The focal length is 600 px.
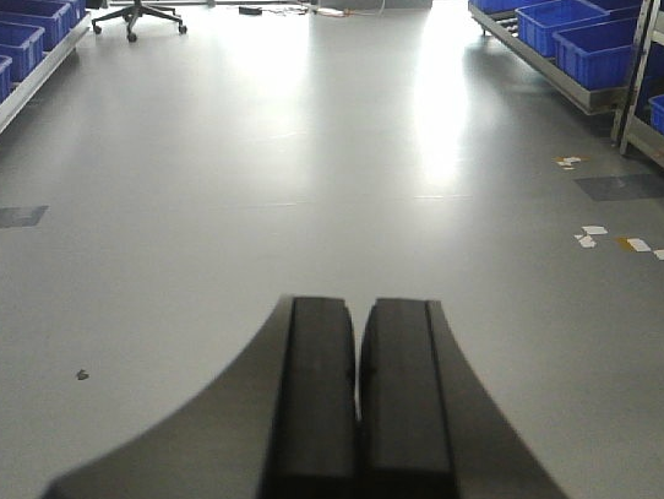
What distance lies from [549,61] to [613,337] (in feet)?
5.419

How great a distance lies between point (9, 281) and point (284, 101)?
162.3 cm

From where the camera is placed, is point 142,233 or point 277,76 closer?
point 142,233

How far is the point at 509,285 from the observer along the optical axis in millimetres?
1698

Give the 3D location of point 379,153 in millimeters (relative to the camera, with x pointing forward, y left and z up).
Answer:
(2443, -193, 390)

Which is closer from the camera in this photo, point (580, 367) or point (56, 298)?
point (580, 367)

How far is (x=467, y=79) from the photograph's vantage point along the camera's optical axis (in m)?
3.190

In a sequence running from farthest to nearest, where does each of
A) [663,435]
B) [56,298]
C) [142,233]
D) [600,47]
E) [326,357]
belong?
1. [600,47]
2. [142,233]
3. [56,298]
4. [663,435]
5. [326,357]

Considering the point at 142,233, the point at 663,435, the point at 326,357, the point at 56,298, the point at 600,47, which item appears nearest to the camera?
the point at 326,357

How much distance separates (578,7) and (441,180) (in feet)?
4.907

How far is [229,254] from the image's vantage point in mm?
1840

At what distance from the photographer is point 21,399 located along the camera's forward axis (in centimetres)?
137.4

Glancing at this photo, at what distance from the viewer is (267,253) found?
72.42 inches

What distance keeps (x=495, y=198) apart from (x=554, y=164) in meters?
0.381

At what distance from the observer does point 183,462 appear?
2.77 inches

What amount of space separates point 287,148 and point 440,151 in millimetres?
630

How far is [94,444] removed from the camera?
1273mm

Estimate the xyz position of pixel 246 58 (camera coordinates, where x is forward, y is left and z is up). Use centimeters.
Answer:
(359.8, 51.4, 115.5)

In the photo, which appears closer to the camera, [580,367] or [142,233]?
[580,367]

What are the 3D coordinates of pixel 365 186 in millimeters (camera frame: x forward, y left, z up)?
(2204, -124, 229)

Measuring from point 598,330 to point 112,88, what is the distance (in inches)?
103.61

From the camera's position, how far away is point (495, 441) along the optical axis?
0.262 ft

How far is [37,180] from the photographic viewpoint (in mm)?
2259
